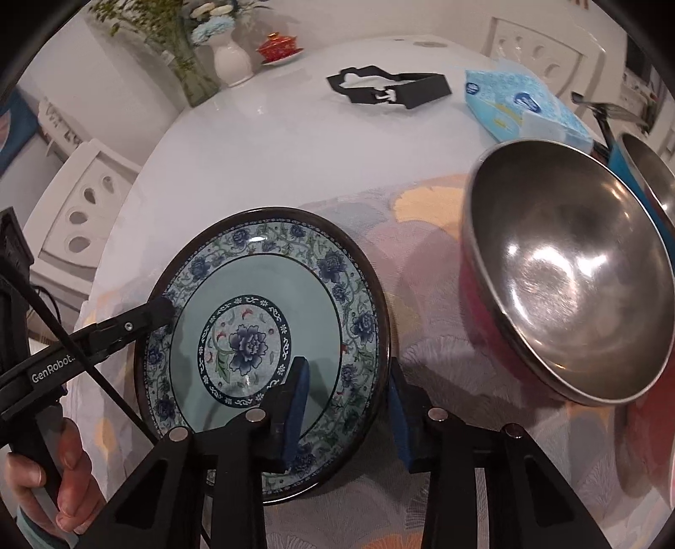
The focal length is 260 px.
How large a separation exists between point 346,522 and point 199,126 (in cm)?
59.8

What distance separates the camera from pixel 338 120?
24.1 centimetres

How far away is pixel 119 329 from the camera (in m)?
0.117

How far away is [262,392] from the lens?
0.130 m

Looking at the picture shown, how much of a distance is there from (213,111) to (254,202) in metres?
0.410

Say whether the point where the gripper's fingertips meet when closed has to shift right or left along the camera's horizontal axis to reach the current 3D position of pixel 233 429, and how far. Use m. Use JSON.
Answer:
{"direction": "left", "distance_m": 0.034}

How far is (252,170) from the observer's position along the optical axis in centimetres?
23.7

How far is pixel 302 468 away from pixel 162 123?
0.790 m

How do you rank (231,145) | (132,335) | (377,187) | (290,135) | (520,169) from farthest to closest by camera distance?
(231,145) > (290,135) > (377,187) > (132,335) > (520,169)

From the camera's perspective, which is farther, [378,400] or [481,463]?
[378,400]

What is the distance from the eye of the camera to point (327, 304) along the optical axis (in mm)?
136

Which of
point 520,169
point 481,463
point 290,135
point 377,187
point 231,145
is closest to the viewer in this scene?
point 481,463

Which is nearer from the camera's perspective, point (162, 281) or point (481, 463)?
point (481, 463)

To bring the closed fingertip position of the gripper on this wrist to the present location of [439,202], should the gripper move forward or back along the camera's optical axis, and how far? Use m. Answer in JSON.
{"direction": "forward", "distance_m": 0.020}

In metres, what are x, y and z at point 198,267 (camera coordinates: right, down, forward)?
(-0.101, -0.023, 0.167)

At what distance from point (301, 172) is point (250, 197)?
0.052 metres

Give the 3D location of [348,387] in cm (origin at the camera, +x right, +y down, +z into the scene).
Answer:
(0.4, 4.0, 11.5)

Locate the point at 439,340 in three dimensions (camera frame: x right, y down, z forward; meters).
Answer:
(0.050, 0.020, 0.121)

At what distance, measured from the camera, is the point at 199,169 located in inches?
10.94

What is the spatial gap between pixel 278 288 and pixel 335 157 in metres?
0.141

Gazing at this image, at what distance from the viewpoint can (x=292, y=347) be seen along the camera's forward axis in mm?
134

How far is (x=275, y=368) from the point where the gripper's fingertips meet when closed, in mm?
36

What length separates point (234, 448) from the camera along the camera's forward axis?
61 mm

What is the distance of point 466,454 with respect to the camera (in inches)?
2.18

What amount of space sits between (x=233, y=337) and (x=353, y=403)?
8.2 centimetres

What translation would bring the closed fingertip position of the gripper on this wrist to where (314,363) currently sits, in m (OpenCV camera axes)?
(-0.014, -0.004, -0.002)
